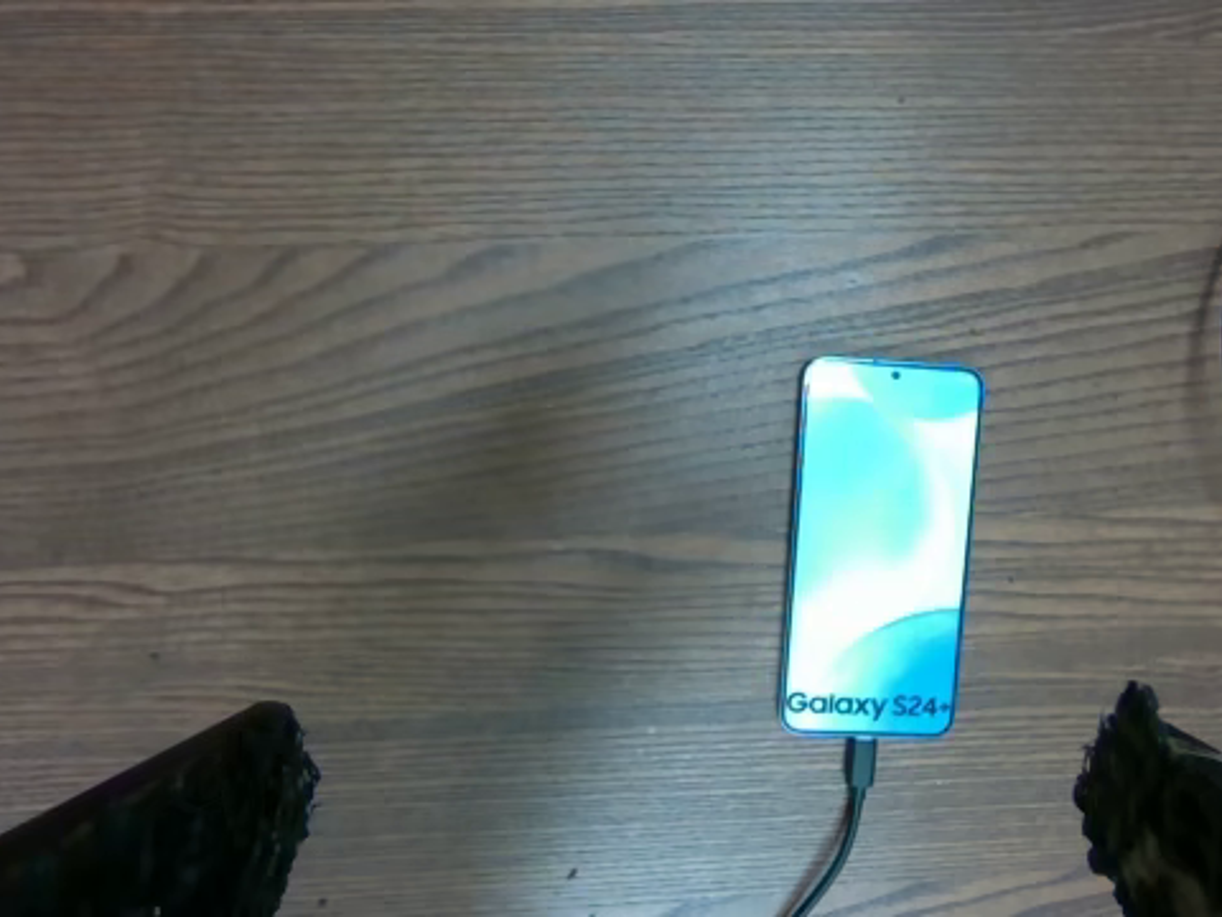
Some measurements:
Would you say the phone is wider than 10 centimeters? (Y/N)
=> N
Need to know how long the phone is before moving on.
=> 15.7 centimeters
